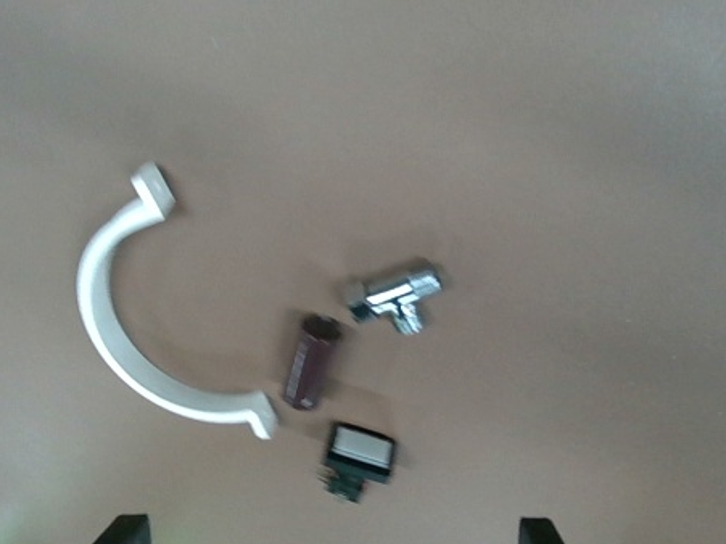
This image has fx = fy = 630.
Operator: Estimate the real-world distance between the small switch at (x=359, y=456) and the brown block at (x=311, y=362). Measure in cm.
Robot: 8.1 centimetres
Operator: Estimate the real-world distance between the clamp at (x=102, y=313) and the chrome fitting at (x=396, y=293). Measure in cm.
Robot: 20.2 centimetres
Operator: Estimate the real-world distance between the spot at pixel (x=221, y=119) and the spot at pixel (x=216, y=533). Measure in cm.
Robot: 35.0 centimetres
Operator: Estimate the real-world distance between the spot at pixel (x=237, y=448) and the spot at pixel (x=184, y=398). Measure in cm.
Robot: 6.4 centimetres
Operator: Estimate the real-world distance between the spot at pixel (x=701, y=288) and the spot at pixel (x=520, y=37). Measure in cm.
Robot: 18.9 centimetres
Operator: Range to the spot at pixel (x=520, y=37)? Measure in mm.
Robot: 334 millimetres
